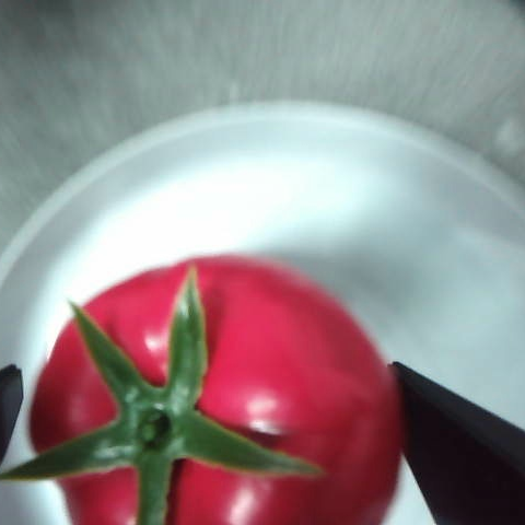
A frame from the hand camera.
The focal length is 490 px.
Would rotating the camera to the left push the white plate at column 424, row 240 further from the centre of view? -> Yes
Drag the white plate at column 424, row 240 horizontally toward the nearest side edge of the frame. Which of its sides is at the front, right or left? -> Right
